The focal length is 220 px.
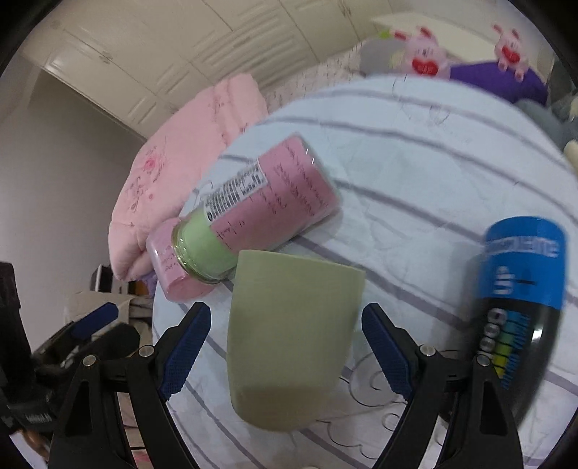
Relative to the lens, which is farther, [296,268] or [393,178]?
[393,178]

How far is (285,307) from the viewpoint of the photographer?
107mm

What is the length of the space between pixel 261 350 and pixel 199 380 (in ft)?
0.450

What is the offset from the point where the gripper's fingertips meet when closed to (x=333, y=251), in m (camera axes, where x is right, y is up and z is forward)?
(0.035, 0.034, 0.037)

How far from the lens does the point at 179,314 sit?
0.230 metres

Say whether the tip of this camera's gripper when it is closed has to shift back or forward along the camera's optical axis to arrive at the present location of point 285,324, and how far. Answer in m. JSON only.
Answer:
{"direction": "back", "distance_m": 0.023}

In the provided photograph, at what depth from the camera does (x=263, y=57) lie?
1.184 m

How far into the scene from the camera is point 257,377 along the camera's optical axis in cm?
10.6

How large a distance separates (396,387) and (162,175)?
959 millimetres

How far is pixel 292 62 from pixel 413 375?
185.9 cm

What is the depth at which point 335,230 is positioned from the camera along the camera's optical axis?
0.559 feet

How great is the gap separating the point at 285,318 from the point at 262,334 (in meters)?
0.015

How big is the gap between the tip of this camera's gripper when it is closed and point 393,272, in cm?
7.6

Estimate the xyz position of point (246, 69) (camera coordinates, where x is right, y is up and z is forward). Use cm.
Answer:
(-28.2, 132.2, 125.2)

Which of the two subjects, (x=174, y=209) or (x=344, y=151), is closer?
(x=344, y=151)

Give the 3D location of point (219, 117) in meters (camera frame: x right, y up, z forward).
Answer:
(-0.273, 0.542, 0.790)

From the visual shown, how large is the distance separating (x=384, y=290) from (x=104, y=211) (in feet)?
9.617

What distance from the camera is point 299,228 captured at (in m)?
0.163

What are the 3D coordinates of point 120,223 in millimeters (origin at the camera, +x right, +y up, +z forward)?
(-730, 108, 793)

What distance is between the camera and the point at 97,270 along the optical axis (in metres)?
1.395

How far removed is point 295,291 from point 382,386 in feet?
0.302

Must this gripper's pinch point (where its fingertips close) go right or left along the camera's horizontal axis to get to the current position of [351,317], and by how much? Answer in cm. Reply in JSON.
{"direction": "right", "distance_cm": 3.5}

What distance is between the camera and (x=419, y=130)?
156mm

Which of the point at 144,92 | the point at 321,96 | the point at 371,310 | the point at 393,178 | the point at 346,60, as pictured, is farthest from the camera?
the point at 144,92

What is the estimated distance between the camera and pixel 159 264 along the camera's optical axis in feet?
0.622

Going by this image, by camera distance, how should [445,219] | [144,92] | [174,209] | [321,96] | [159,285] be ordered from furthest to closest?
[144,92], [174,209], [159,285], [321,96], [445,219]

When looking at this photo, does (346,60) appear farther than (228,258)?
Yes
